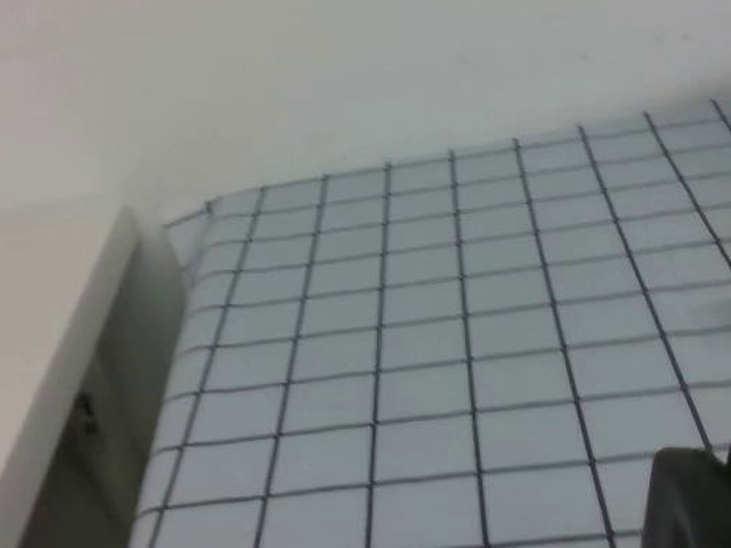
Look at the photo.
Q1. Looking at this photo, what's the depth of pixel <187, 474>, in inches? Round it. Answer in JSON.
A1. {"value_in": 16}

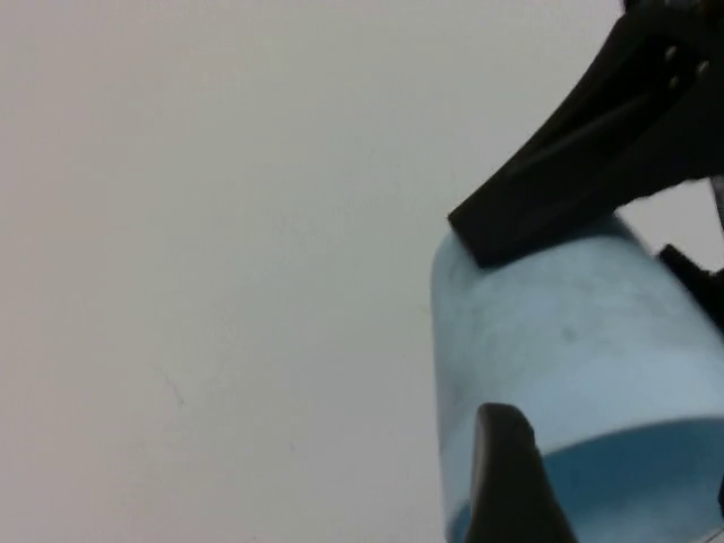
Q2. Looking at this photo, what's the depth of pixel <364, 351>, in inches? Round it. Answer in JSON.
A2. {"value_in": 17}

